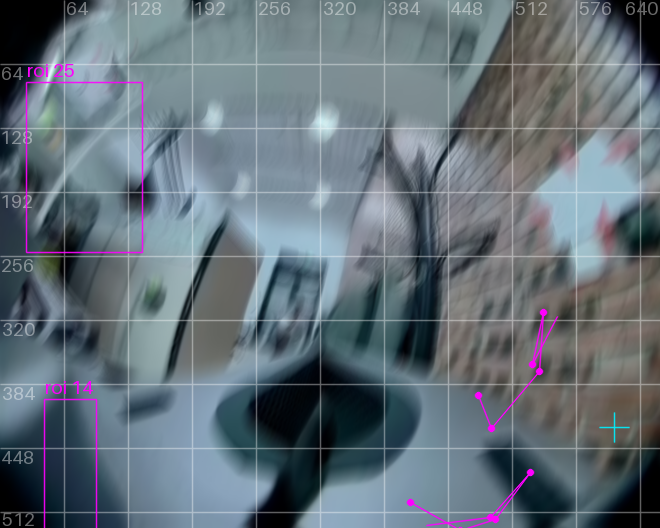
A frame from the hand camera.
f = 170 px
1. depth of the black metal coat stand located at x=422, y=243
Roughly 31.1 cm.
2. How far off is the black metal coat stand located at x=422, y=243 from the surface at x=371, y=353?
Roughly 24.5 cm.
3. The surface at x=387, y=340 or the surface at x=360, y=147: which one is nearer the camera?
The surface at x=387, y=340.
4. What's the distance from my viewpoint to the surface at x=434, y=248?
Roughly 30.5 cm.
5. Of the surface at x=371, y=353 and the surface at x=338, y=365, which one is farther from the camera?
The surface at x=371, y=353.
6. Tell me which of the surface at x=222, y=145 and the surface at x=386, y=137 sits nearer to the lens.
The surface at x=386, y=137.
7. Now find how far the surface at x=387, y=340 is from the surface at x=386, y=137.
Roughly 357.6 cm.
